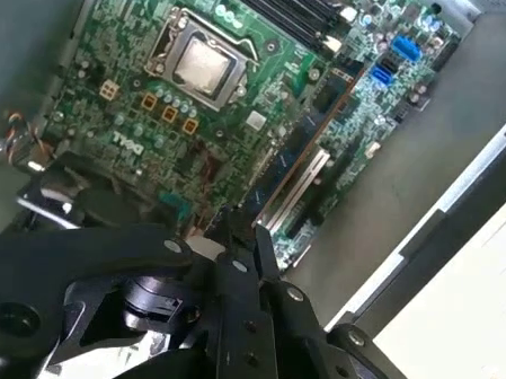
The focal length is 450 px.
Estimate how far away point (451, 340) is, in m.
0.49
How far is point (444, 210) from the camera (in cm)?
23.5
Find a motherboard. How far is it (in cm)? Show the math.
Pixel: (253, 98)
Edges: (92, 9), (374, 153)
Size in pixels = sqrt((374 - 92)**2 + (153 - 9)**2) = 317 px
Actual size ~ 24.5 cm
Distance from the camera = focal length * actual size / size in pixels = 450 * 24.5 / 317 = 34.8 cm
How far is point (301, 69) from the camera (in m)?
0.34
